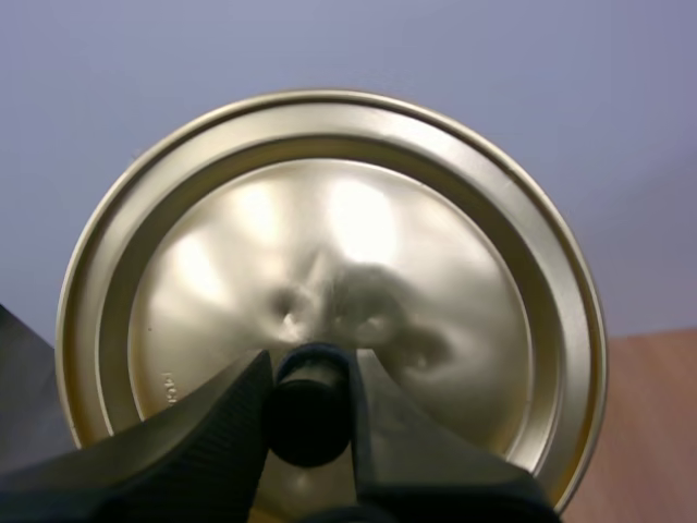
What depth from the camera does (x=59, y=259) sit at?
42.8 centimetres

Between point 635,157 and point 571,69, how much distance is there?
0.111 metres

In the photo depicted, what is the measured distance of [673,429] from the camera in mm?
428

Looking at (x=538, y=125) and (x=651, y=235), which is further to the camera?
(x=651, y=235)

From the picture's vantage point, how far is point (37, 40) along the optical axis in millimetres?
305

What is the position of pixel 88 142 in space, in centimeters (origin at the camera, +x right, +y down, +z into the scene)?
(-23.1, -10.2, 36.2)

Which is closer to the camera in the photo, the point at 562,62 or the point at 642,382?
the point at 562,62

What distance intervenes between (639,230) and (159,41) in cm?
45.9

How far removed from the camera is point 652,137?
1.160ft

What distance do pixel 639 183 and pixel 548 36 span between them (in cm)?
17.4

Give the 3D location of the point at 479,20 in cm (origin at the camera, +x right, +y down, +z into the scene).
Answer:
(8.5, -16.7, 29.1)

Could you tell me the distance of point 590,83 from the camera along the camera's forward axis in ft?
1.053

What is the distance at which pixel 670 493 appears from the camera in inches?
15.32

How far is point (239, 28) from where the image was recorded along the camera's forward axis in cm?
30.5

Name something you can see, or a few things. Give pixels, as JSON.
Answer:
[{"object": "lid", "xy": [359, 252]}]

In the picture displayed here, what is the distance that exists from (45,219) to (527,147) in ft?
1.479

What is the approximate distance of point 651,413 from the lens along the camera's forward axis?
17.48 inches

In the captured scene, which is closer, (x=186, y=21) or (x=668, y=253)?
(x=186, y=21)
